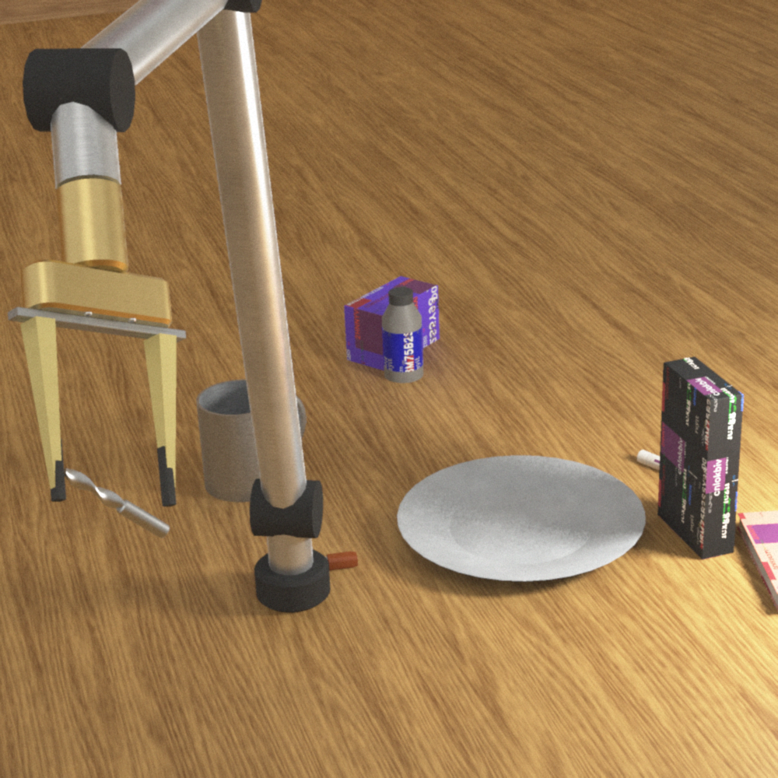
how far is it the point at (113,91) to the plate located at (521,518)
76 centimetres

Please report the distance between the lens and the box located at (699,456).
155 centimetres

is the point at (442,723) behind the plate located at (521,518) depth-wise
no

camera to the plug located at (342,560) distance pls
159 centimetres

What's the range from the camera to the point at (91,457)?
183 centimetres

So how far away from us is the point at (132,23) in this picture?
111 centimetres

